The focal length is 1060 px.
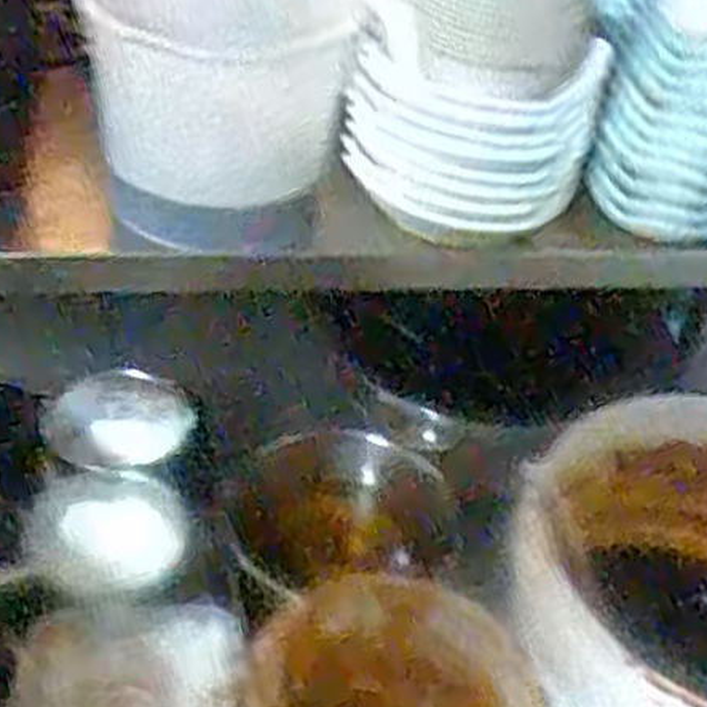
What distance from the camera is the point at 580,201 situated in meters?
0.73

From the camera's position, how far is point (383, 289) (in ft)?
2.54

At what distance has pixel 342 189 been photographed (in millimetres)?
736

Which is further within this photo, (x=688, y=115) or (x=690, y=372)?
(x=690, y=372)

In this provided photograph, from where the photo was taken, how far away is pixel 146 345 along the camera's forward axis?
0.82 meters

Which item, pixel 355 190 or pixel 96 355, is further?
pixel 96 355

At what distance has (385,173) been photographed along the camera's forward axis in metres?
0.72

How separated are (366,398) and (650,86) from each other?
0.31 meters

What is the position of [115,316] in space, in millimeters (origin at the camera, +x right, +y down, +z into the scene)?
(-180, -27, 799)

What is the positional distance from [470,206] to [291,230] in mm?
124

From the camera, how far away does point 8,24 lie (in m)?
0.82

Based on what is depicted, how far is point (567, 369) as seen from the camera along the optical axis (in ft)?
2.72

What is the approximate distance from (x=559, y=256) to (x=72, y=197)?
0.34 meters

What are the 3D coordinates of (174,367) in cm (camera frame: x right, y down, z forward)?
(-14.1, 1.2, 83.6)

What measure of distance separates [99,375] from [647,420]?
42.0 centimetres

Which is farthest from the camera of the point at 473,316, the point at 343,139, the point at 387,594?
the point at 473,316

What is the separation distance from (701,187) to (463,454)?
272 mm

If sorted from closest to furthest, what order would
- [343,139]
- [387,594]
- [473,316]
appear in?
[387,594]
[343,139]
[473,316]

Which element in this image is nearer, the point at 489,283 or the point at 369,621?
the point at 369,621

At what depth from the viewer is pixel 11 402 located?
0.86 metres

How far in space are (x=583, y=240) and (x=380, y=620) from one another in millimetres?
301

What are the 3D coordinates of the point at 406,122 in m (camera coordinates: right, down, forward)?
(0.034, -0.149, 0.696)

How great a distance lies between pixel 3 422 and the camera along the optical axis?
87.2 cm
